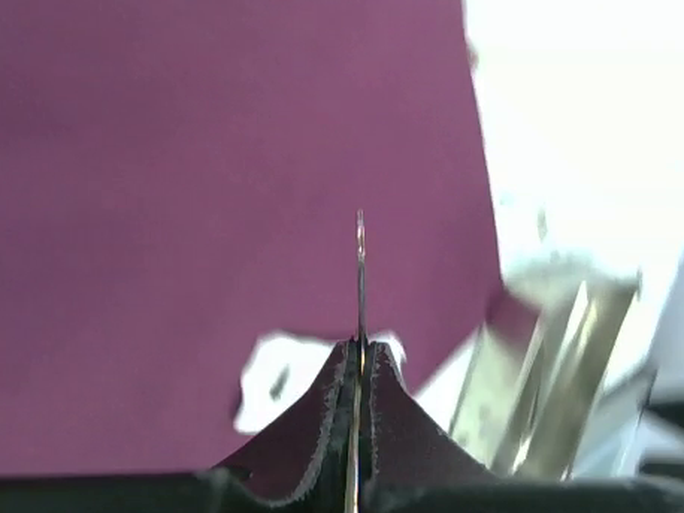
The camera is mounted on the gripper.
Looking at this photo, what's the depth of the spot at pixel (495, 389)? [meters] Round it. About 0.41 m from the camera.
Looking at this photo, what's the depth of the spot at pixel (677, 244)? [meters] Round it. About 0.61 m from the camera.
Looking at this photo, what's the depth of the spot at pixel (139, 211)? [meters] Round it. About 0.22 m from the camera.
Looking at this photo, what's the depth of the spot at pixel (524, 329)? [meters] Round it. About 0.38 m from the camera.
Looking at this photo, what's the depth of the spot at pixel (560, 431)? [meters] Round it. About 0.54 m from the camera.
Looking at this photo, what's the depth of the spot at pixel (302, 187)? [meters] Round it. About 0.26 m from the camera.
